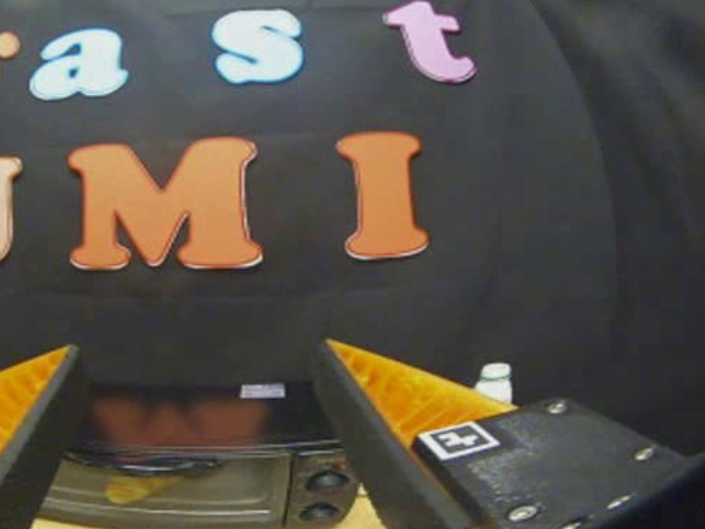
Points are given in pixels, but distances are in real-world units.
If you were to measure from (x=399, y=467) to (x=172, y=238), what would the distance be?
0.85m

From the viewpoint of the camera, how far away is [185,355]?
87.6cm

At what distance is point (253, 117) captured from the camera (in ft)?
2.88

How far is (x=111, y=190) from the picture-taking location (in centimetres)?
82.5

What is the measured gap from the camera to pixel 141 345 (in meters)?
0.86

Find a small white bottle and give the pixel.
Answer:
(494, 382)

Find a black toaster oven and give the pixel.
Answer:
(199, 471)

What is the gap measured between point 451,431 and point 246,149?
0.87m

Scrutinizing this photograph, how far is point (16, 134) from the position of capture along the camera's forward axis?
779 millimetres

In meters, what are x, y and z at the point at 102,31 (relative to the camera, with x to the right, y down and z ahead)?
(-0.534, -0.603, 0.809)

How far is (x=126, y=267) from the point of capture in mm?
844

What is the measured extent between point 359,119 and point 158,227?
0.48m

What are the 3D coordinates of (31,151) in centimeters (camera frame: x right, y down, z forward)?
(-67.3, -26.7, 78.9)

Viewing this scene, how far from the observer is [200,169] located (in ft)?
2.82

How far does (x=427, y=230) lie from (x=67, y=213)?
2.462ft

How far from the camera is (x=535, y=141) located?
1011mm
